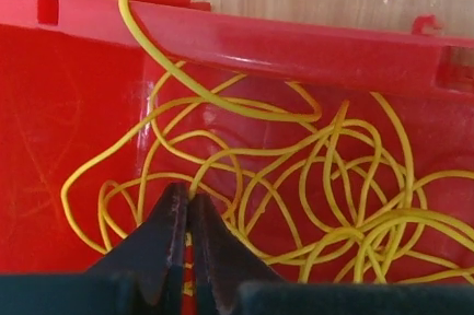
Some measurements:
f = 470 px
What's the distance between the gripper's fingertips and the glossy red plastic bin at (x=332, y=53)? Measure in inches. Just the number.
3.1

